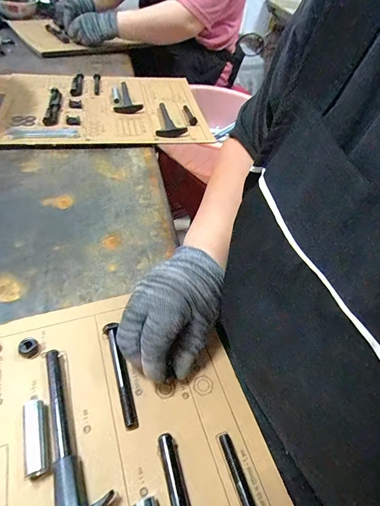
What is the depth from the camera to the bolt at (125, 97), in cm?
66.1
